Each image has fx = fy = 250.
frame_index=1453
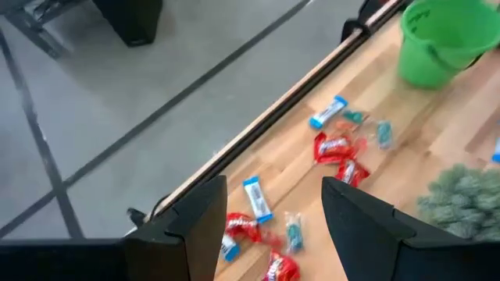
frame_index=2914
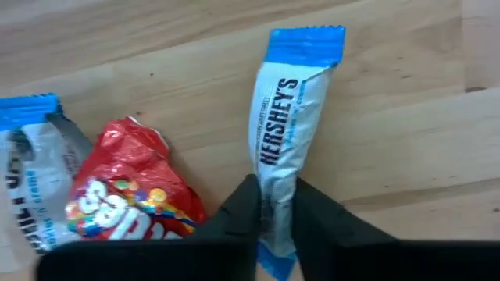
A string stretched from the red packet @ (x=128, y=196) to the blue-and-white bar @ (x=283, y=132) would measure 0.2 feet.
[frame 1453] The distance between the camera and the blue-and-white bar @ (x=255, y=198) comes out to 1.6 feet.
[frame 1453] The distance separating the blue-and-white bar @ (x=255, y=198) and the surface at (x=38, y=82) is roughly 8.7 feet.
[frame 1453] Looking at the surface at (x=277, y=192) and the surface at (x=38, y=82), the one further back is the surface at (x=38, y=82).
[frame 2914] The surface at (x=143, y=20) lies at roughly 0.3 feet from the camera.
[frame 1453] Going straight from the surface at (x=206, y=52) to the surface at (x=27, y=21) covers 5.0 feet.
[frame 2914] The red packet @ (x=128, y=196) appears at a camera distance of 0.3 feet.
